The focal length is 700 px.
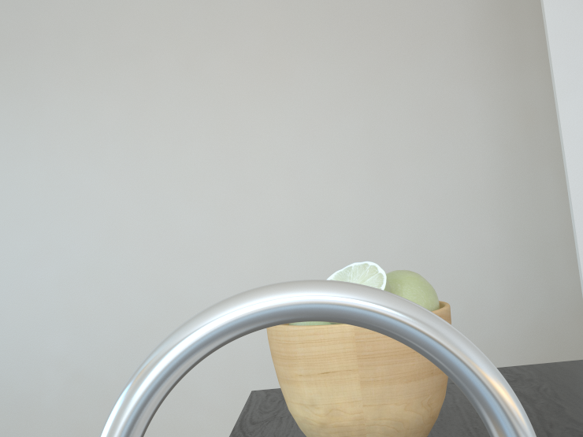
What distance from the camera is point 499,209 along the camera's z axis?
130 inches

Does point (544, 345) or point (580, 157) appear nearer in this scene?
point (580, 157)

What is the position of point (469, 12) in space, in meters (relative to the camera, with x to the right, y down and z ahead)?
(0.88, -1.01, 3.34)

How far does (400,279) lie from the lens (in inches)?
29.9

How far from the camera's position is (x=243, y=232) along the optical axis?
3.37m

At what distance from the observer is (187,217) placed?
3.39 m

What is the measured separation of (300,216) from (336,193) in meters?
0.20

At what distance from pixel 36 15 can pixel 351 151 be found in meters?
1.72

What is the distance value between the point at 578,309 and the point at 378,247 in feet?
3.19

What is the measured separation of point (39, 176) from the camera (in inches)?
135

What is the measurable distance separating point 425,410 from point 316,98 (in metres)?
2.76

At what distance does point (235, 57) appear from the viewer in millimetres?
3393

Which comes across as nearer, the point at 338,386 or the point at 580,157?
the point at 338,386

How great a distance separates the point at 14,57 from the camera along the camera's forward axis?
3.45 m

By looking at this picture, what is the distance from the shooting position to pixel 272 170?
3.37 meters

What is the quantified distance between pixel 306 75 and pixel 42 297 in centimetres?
166

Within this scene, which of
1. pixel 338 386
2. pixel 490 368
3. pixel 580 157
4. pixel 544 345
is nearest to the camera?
pixel 490 368

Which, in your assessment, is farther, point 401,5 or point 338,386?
point 401,5

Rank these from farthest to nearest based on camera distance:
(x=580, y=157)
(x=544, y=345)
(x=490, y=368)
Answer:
1. (x=544, y=345)
2. (x=580, y=157)
3. (x=490, y=368)

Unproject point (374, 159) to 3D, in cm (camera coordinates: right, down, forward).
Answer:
(40, -29, 334)

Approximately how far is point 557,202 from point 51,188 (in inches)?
95.9

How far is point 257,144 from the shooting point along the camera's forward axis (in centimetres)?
338

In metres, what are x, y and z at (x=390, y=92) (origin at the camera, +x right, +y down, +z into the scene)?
(0.48, -0.61, 3.35)
